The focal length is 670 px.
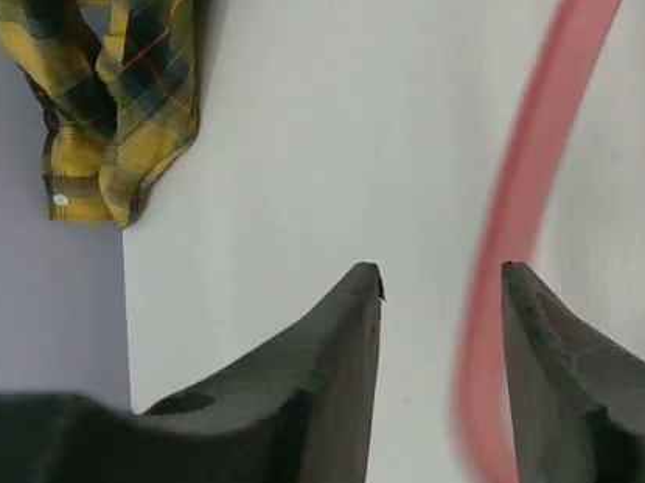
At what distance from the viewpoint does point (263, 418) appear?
2.69 inches

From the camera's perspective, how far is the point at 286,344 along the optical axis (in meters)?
0.100

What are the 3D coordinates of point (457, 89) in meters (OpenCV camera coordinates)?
(0.064, -0.072, 0.310)

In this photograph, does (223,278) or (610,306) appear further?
(223,278)

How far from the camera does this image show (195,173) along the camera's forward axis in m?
0.519

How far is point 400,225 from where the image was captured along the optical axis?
347mm

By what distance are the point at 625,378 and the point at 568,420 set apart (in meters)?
0.010

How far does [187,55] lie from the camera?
476 millimetres

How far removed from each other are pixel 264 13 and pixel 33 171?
32.8 centimetres

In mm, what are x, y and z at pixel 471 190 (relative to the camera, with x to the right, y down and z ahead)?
(70, -24, 307)

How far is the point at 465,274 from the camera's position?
312mm

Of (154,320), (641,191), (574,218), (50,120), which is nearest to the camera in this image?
(641,191)

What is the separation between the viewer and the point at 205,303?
0.513m

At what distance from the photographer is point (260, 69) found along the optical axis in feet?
1.464

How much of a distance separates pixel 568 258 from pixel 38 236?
0.534 meters

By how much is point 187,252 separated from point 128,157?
0.083 meters

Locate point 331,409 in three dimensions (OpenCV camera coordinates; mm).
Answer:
(2, 24, 99)

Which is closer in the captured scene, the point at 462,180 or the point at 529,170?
the point at 529,170

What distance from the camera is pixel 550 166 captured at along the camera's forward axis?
27.1 cm

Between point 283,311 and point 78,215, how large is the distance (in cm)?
30.7

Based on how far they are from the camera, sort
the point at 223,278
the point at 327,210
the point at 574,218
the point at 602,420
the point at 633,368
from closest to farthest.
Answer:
the point at 602,420 → the point at 633,368 → the point at 574,218 → the point at 327,210 → the point at 223,278

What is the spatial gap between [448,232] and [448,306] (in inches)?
1.42

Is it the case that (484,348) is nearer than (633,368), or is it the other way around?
(633,368)
